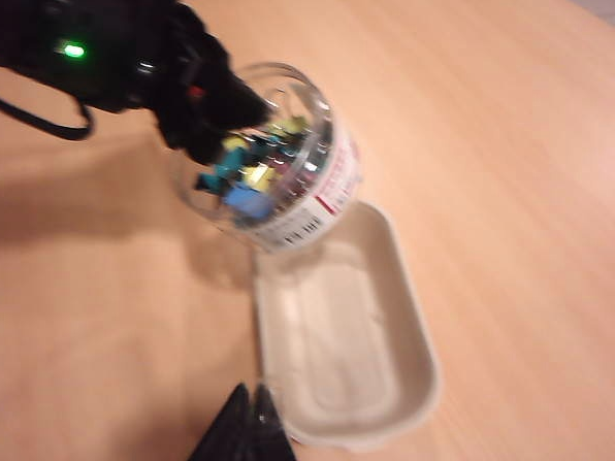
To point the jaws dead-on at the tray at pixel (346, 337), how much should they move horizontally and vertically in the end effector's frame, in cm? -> It's 4.9 centimeters right and 19.7 centimeters down.
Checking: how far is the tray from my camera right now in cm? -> The camera is 37.1 centimeters from the tray.
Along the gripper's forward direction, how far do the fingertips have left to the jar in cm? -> The jar is 17.5 centimeters ahead.
